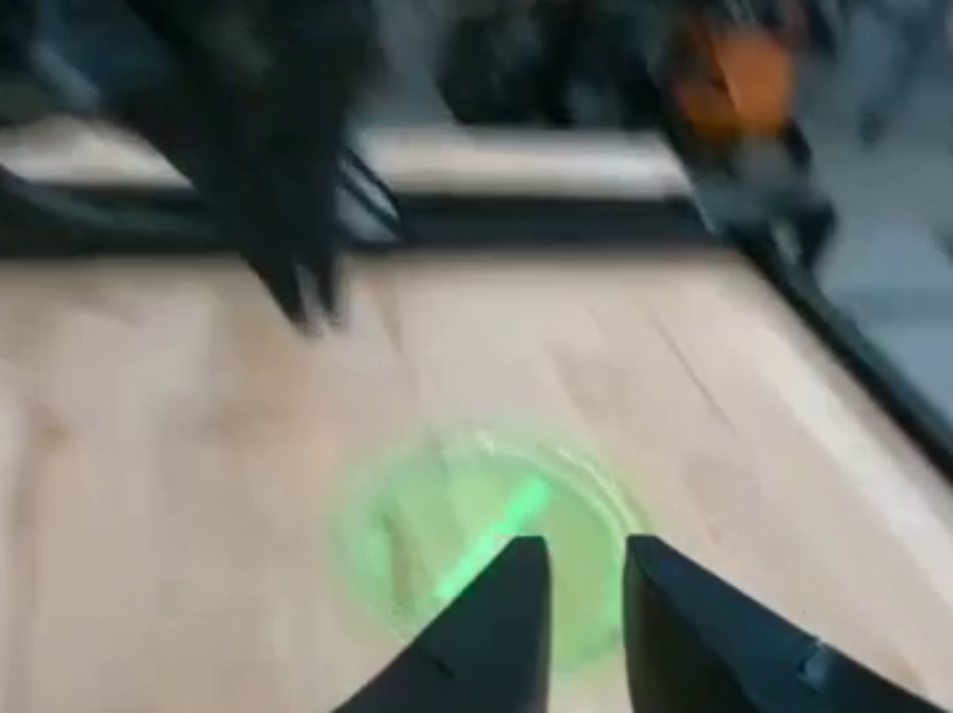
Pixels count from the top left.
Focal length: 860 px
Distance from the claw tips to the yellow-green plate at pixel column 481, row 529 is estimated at 30 cm.
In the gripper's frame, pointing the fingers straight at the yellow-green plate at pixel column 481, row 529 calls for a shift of 2 cm left and 14 cm down.
